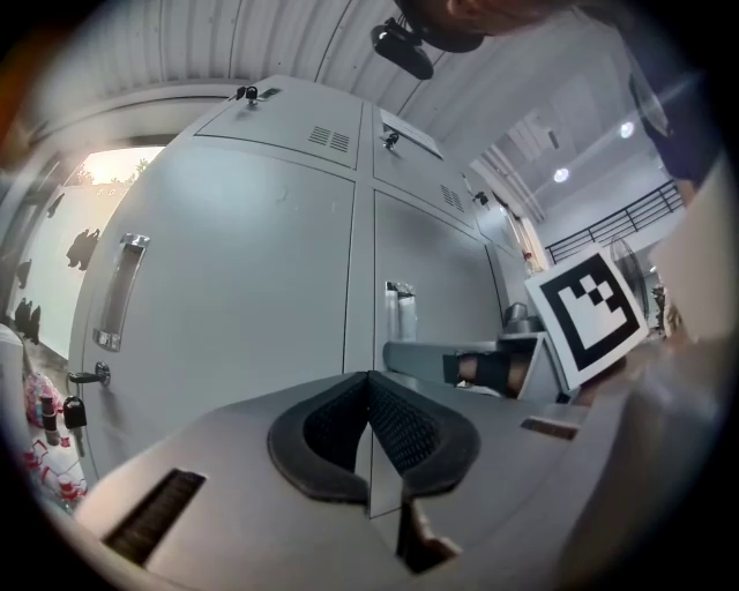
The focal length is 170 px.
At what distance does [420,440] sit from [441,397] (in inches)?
0.90

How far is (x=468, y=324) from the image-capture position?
0.780 feet

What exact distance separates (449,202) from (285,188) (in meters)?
0.327

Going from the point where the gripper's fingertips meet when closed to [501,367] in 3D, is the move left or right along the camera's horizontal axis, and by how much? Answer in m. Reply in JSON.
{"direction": "right", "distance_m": 0.074}

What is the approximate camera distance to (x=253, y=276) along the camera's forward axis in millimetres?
133

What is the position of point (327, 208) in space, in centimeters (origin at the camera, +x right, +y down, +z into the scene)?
(-4.8, -9.9, 18.8)

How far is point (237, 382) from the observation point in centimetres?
10.5

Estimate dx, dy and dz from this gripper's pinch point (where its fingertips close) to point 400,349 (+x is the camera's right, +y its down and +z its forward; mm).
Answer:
(19, -6, 32)

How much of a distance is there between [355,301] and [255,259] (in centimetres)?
10.0

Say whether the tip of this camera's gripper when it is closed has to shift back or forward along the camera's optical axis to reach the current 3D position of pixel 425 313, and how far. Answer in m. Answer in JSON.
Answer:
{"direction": "forward", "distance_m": 0.096}

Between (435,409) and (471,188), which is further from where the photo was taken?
(471,188)

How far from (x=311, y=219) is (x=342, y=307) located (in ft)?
0.329

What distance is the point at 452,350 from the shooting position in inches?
4.20

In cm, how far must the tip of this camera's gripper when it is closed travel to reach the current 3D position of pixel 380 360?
5.4

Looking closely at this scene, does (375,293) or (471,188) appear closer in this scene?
(375,293)

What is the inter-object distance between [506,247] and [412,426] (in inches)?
22.52

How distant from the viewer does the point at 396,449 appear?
2.89 inches

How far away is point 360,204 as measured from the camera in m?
0.213

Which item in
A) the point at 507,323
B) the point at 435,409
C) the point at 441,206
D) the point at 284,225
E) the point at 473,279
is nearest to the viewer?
the point at 435,409

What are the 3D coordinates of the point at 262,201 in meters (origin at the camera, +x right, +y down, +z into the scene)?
(-0.111, -0.096, 0.154)

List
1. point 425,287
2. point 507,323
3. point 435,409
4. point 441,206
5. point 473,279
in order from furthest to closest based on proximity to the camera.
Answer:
point 441,206, point 473,279, point 425,287, point 507,323, point 435,409

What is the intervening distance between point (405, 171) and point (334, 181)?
17.4cm

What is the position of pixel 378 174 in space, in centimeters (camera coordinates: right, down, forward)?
(1.5, -19.3, 25.3)

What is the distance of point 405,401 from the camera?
0.239 ft

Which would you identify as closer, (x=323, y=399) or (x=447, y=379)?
(x=323, y=399)

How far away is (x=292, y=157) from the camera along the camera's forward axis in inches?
7.41

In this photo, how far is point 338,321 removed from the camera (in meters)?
0.156
